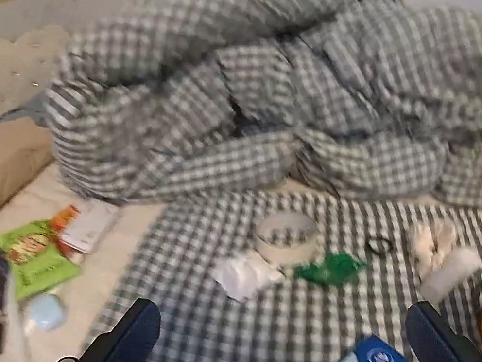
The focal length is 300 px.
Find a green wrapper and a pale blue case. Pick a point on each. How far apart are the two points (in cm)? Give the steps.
Green wrapper: at (330, 268), depth ~ 35.4 cm
Pale blue case: at (45, 312), depth ~ 28.3 cm
Offset in the image plane ~ 36.6 cm
Depth offset = 35.4 - 28.3 = 7.1 cm
Distance = sqrt(offset in the image plane**2 + depth offset**2) = sqrt(36.6**2 + 7.1**2) = 37.3 cm
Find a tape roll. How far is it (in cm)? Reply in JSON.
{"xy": [285, 234], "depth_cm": 42.6}
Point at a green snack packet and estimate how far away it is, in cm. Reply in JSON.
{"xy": [32, 258], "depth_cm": 30.7}
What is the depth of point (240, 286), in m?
0.323
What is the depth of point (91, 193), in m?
0.471
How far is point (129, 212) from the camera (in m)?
0.460
